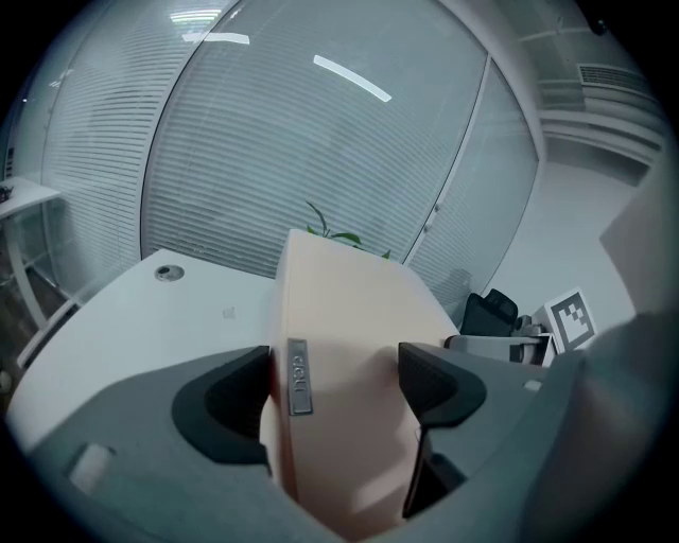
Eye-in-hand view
[INFO] farther object (pixel (253, 368) | pixel (247, 238)): pixel (247, 238)
[INFO] farther object (pixel (482, 334) | pixel (343, 200)): pixel (482, 334)
[INFO] farther object (pixel (324, 347) | pixel (352, 176)): pixel (352, 176)
[INFO] depth of pixel (406, 252) (centimeters): 69.8
[INFO] dist pixel (324, 347) to pixel (253, 368) (centimeters): 4.5
[INFO] pixel (482, 334)–pixel (352, 176) distance (centimeters): 135.0
[INFO] line length pixel (343, 200) to pixel (406, 252) (centimeters): 37.7
